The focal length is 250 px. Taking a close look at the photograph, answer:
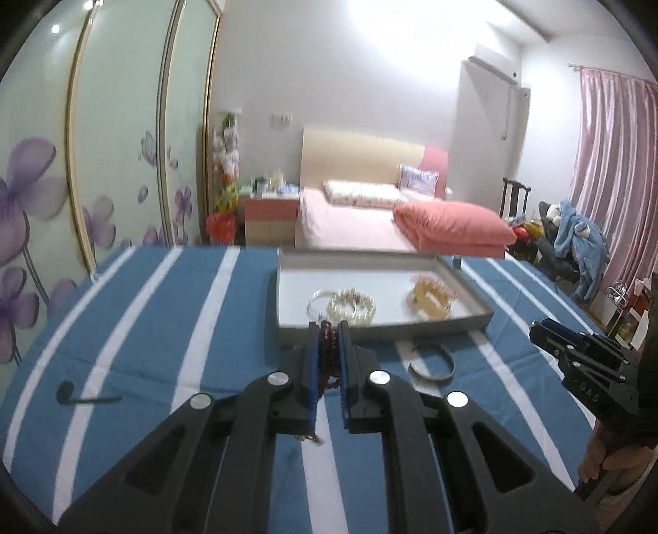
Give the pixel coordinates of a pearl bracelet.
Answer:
(353, 306)

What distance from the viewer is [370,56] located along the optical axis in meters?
1.701

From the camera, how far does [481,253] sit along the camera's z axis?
4.351 ft

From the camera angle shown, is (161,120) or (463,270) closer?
(463,270)

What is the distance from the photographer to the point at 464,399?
63 millimetres

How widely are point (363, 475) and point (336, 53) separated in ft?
8.484

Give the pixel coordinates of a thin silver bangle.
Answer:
(317, 302)

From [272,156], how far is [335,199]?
0.755 m

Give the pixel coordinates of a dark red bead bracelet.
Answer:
(327, 353)

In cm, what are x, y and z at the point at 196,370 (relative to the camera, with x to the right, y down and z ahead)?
(-14.8, 11.5, 23.9)

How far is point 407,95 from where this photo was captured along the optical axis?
1929 millimetres

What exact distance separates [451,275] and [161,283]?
535 mm

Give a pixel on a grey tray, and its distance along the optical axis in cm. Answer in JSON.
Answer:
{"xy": [473, 325], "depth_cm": 33.2}

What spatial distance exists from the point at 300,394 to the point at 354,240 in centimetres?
132.6

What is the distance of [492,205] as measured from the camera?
2630 millimetres

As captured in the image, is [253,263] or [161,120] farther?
[161,120]

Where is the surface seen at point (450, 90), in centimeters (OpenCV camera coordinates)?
(127.2, -183.9, 192.1)

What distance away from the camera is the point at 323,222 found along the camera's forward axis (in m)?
1.556

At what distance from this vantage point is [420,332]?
31.5 cm

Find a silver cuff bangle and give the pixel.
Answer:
(432, 366)

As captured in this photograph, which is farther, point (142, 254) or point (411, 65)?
point (411, 65)

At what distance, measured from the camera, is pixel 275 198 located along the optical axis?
1.923 m
